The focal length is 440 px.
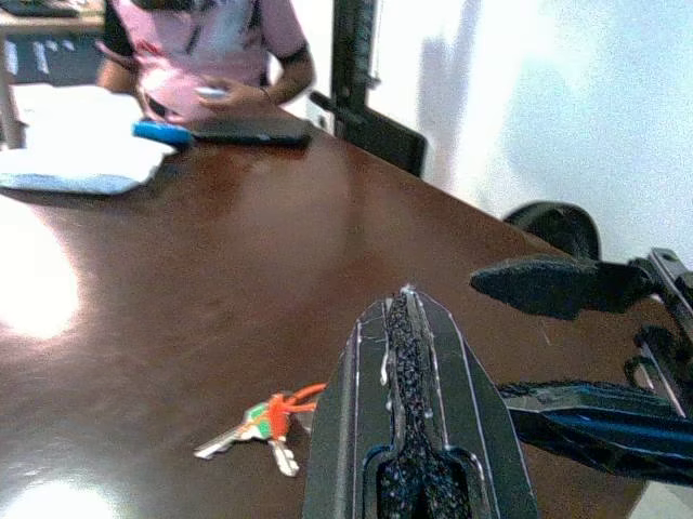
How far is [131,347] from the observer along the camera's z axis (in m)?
0.29

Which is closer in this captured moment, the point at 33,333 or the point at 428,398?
the point at 428,398

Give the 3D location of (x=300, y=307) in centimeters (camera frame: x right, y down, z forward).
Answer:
(-3.7, 3.9, 33.3)

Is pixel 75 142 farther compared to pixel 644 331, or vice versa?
pixel 75 142

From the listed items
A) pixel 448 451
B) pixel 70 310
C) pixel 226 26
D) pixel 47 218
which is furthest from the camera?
pixel 226 26

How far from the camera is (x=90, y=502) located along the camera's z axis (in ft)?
0.68

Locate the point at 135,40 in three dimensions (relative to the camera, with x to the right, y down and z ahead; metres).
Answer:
(-0.449, -0.453, 0.923)

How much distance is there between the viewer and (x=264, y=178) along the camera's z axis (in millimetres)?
503

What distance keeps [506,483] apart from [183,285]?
1.038 feet

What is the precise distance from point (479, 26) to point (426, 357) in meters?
1.06

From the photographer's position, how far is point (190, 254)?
37.4cm

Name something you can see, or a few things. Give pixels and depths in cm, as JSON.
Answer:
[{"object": "red tag", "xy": [277, 418], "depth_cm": 25.1}]

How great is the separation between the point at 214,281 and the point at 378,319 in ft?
0.90

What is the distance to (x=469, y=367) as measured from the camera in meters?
0.08

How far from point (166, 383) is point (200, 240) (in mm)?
157

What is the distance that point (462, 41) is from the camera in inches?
39.68

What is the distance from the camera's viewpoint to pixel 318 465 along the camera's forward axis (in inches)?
2.61

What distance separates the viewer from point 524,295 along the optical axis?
20.0 centimetres
